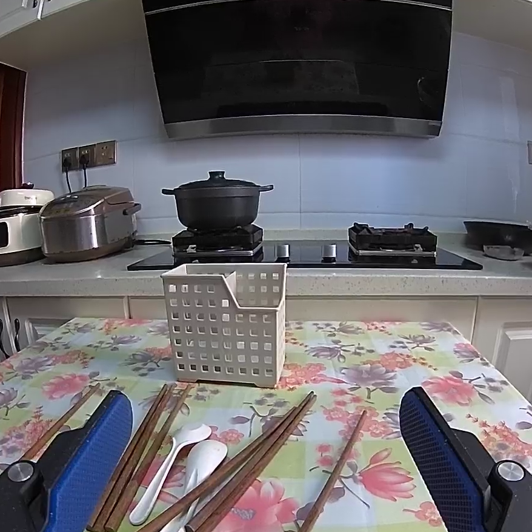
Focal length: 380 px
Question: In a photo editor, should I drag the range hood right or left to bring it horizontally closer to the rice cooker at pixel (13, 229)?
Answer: left

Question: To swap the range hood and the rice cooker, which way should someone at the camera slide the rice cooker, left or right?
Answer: right

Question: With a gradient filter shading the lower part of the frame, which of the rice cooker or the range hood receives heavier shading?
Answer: the rice cooker

